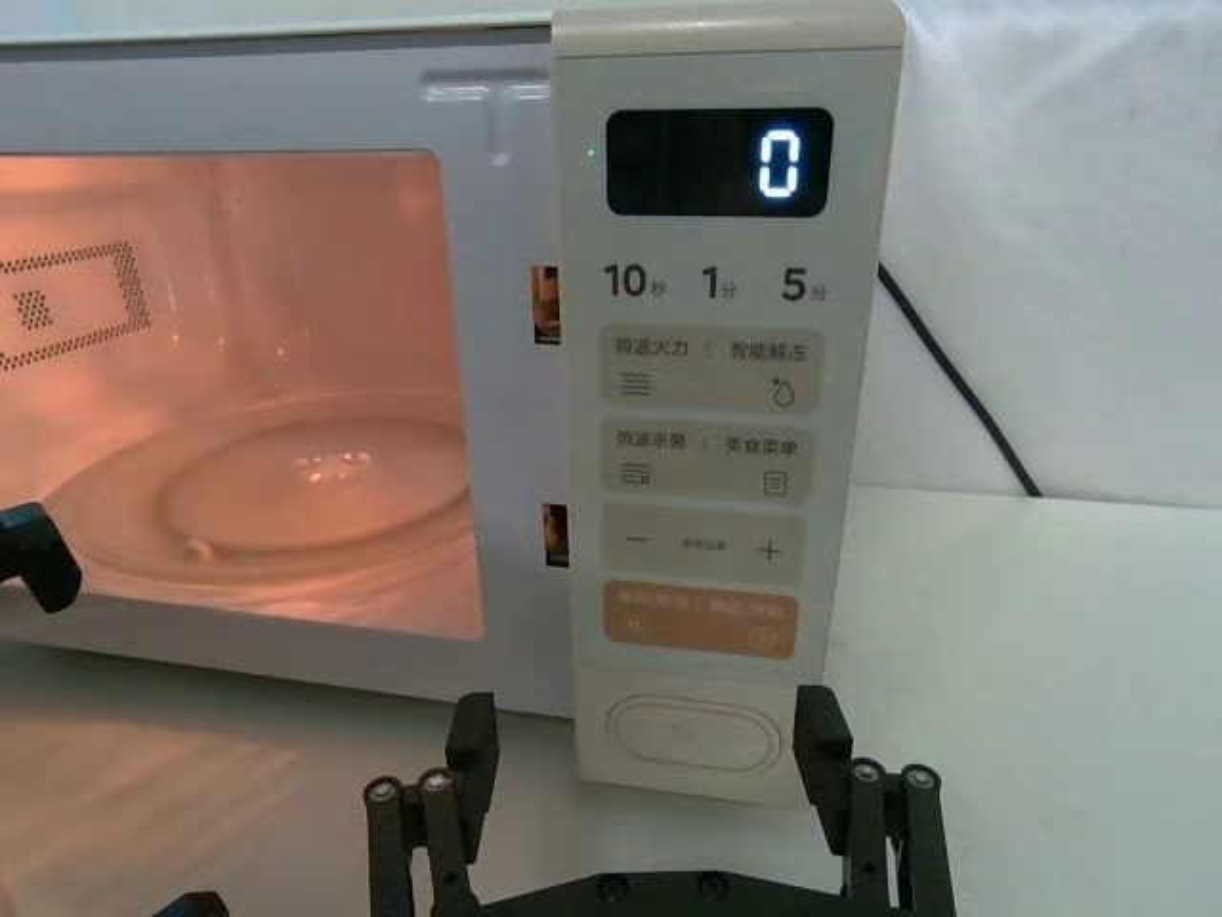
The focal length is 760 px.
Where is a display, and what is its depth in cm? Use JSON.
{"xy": [701, 161], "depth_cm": 17.4}
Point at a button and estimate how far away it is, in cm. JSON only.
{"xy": [669, 730], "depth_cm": 24.6}
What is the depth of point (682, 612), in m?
0.225
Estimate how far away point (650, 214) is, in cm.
18.1
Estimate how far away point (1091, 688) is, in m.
0.324
